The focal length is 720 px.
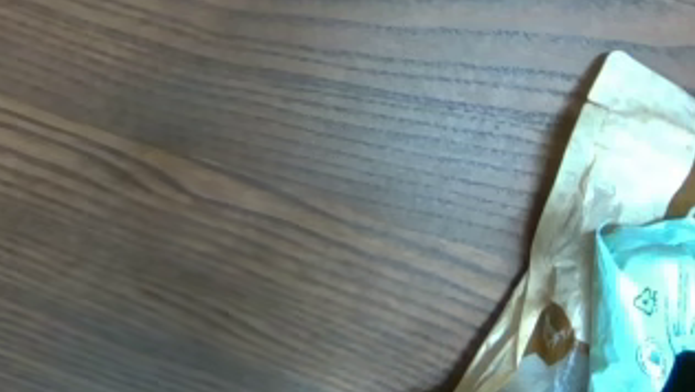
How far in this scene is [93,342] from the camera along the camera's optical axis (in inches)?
11.45

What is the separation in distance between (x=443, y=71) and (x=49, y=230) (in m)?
0.173

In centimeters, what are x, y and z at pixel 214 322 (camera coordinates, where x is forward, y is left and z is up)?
(29.2, 5.4, -5.1)

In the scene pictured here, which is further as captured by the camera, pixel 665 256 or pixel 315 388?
pixel 315 388

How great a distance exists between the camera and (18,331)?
28.9 cm

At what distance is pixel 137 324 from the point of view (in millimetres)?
291

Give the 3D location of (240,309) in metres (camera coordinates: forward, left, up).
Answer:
(0.292, 0.044, -0.046)

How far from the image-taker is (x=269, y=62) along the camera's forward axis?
285 millimetres

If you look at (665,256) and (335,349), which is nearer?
(665,256)

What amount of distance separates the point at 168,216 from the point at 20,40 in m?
0.094

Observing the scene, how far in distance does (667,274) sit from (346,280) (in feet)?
0.384

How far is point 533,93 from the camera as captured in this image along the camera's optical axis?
29.1 cm

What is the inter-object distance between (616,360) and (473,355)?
6.3 cm

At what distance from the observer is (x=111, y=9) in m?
0.280

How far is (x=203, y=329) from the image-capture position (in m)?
0.292

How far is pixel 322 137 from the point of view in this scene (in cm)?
28.8

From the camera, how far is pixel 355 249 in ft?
0.960

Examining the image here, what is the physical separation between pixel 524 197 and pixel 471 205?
0.022 m

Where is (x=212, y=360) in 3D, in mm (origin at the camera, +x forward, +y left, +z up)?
(294, 55, -66)

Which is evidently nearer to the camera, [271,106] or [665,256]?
[665,256]
